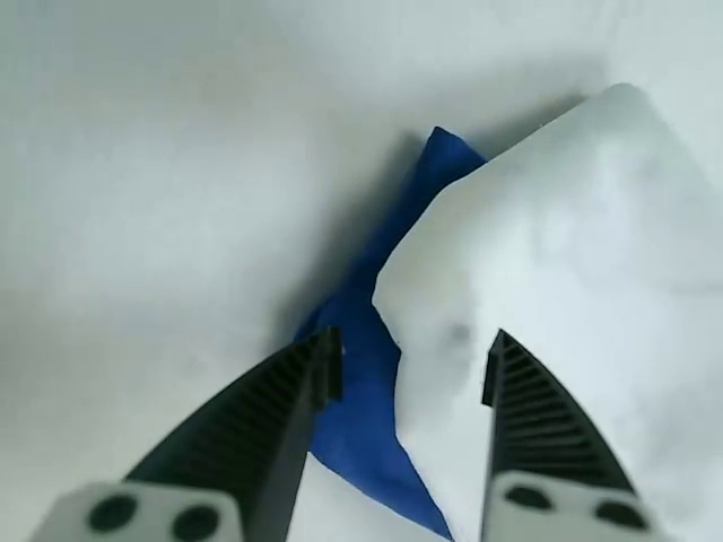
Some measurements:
The surface at (552, 133) lies at a distance from the blue shirt @ (368, 373) of about 0.101 m.
The estimated depth of the surface at (260, 87) from the camera is 0.177 m.
Along the camera's viewing axis, the surface at (552, 133) is 0.170 m out.
Relative to the camera, the blue shirt @ (368, 373) sits at a depth of 0.171 m.
As the crow flies, the surface at (245, 108) to the surface at (314, 256) is 0.058 m.
Taking depth into account, the surface at (260, 87) and the surface at (441, 68) are 0.064 m apart.
